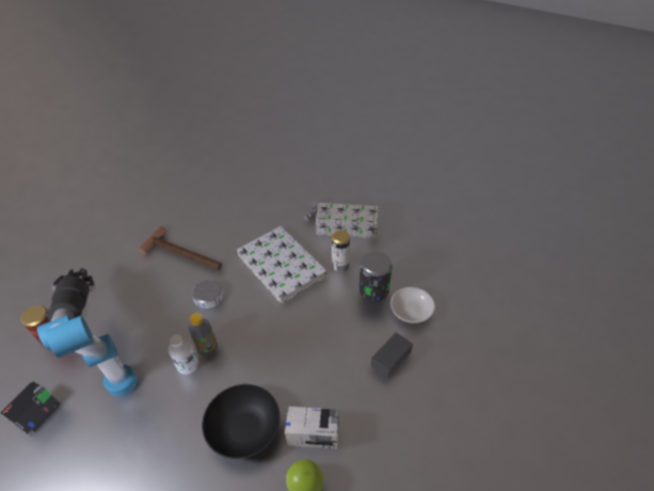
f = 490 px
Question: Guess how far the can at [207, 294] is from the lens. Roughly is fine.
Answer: I'd estimate 5ft.

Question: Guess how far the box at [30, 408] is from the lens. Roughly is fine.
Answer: I'd estimate 4ft.

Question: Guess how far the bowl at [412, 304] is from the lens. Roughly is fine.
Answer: I'd estimate 5ft.

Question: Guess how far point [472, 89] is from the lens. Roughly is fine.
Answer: I'd estimate 7ft.

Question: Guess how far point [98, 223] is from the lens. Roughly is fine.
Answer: I'd estimate 5ft.

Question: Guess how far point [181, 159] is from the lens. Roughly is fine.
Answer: I'd estimate 6ft.

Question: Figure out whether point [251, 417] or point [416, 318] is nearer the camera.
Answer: The closer one is point [251, 417].

